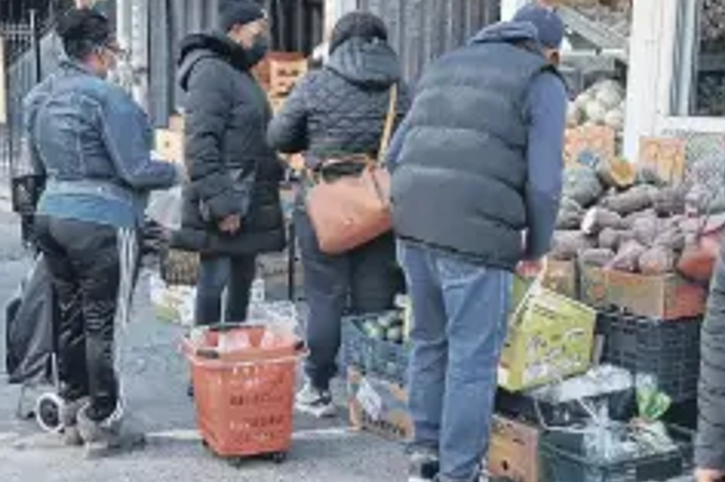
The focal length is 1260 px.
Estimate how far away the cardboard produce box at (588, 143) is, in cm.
752.3
